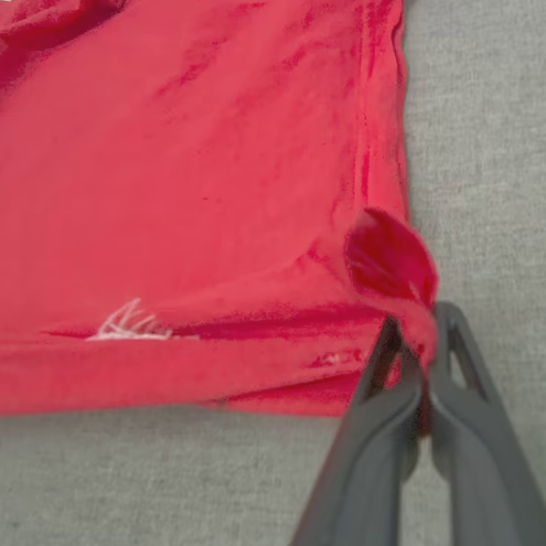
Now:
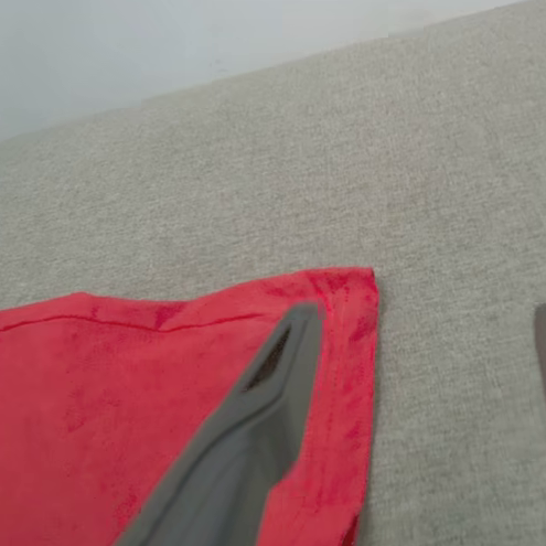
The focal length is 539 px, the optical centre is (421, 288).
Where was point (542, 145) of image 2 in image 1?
out of view
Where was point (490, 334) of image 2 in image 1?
out of view
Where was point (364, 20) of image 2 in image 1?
out of view
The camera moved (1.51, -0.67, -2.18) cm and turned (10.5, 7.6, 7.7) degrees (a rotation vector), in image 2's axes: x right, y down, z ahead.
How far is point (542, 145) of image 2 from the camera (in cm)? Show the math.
Match in image 1: out of view, so can't triangulate
Estimated depth ≈ 23.4 cm
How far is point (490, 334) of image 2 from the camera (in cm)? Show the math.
Match in image 1: out of view, so can't triangulate
Estimated depth ≈ 17.7 cm
